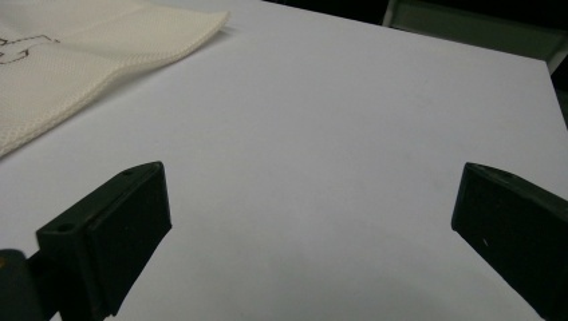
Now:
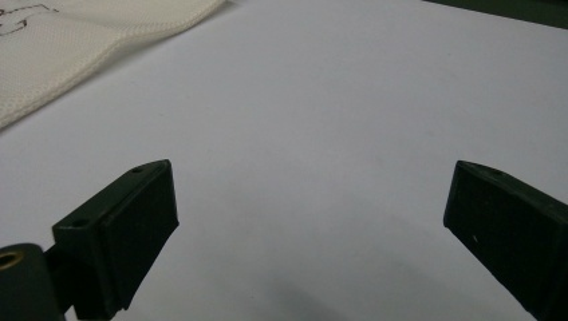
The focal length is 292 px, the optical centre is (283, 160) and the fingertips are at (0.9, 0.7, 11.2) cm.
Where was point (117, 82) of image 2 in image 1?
[115, 110]
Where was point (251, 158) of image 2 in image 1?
[242, 182]
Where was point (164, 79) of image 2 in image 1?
[160, 107]
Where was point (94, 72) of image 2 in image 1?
[93, 101]
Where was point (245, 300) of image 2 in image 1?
[239, 317]
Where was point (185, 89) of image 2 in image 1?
[181, 116]
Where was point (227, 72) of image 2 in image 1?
[220, 100]
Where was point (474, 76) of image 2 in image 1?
[449, 102]
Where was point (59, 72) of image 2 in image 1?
[60, 101]
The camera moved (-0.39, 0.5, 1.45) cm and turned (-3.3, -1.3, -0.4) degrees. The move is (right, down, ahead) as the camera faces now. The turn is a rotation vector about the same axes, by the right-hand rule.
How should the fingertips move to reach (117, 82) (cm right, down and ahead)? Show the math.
Match in image 1: (115, 110)
Lens distortion: small
Corrected for the turn = (115, 110) rotated by (3.3, 1.3, 0.4) degrees = (122, 92)
Shift in y = 92 - 82 = 10 px
Pixels from centre = 92 - 160 = -68 px
Depth = (focal length × move down - pixels from centre × move ahead) / shift = (292 × 0.5 - (-68) × 1.45) / 10 = (146 - (-98.6)) / 10 = 244.6 / 10 = 24.5 cm
Right of the camera ≈ -14.1 cm
Down from the camera ≈ -6.6 cm
From the fingertips = (right, down, depth) - fingertips = (-14.1, -6.6, 24.5) - (0.9, 0.7, 11.2) = (-15.0, -7.3, 13.3) cm
Would the fingertips close on that exact spot? no
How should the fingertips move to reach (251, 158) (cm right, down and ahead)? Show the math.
Match in image 1: (242, 182)
Lens distortion: small
Corrected for the turn = (242, 182) rotated by (3.3, 1.3, 0.4) degrees = (249, 165)
Shift in y = 165 - 158 = 7 px, too small to triangulate
Depth by eye ≈ 19.0 cm
Right of the camera = (x - centre x) × depth / focal length = (251 - 283) × 19.0 / 292 = -2.1 cm
Down from the camera = (y - centre y) × depth / focal length = (158 - 160) × 19.0 / 292 = -0.1 cm
From the fingertips = (right, down, depth) - fingertips = (-2.1, -0.1, 19.0) - (0.9, 0.7, 11.2) = (-3.0, -0.8, 7.8) cm
Would the fingertips close on that exact spot? no
